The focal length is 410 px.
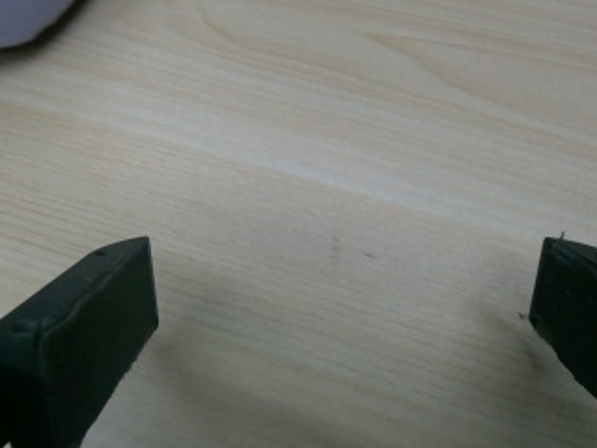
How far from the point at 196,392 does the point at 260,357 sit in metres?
0.017

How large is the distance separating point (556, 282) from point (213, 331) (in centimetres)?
7.9

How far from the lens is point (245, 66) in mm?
148

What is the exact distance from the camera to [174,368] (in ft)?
0.332

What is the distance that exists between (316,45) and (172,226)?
8.7 cm

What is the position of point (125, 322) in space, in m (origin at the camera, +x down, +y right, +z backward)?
(0.018, -0.031, -0.074)

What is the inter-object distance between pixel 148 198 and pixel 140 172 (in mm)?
10

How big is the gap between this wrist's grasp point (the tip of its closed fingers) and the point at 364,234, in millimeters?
10

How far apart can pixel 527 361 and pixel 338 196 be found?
66 millimetres

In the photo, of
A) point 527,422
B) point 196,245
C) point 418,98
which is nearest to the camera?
point 527,422

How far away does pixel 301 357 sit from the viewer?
102mm

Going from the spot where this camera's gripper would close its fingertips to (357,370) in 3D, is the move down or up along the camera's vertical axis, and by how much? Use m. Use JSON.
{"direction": "down", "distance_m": 0.030}

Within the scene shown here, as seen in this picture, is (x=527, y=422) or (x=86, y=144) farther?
(x=86, y=144)

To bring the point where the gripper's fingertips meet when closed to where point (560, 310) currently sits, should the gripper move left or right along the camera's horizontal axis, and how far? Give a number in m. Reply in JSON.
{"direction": "right", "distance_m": 0.040}

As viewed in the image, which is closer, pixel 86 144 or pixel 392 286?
pixel 392 286

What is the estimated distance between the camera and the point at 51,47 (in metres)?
0.154

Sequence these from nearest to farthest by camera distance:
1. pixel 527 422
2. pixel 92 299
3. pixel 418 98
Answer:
pixel 92 299
pixel 527 422
pixel 418 98

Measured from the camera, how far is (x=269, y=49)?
15.1cm

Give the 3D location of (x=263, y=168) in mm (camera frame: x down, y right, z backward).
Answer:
(-17, -11, -127)

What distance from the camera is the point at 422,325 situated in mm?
105

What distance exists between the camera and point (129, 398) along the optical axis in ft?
0.322

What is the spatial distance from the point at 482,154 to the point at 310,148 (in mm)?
55

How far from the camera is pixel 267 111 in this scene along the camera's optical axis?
138 mm

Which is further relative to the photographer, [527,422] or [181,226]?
[181,226]

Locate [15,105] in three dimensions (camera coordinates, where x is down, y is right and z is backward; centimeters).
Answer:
(-4.1, -9.8, -14.1)

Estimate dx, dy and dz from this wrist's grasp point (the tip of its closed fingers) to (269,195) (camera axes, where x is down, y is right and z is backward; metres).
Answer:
(-0.015, -0.020, -0.011)

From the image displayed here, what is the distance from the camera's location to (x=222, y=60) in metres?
0.149
